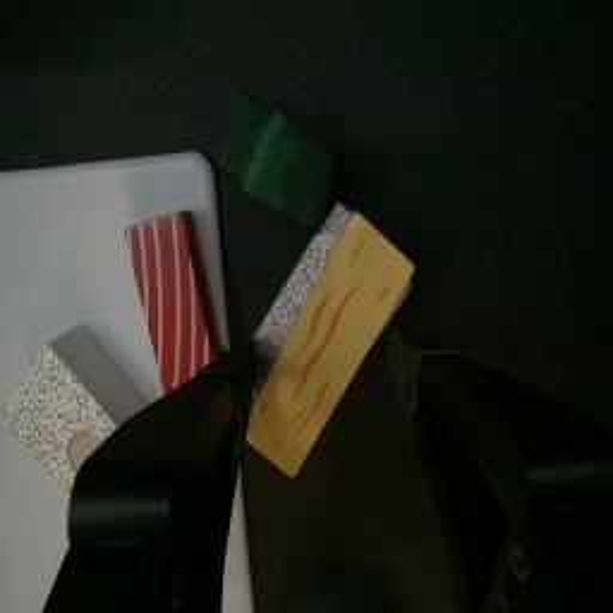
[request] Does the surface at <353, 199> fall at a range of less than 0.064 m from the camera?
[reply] No.
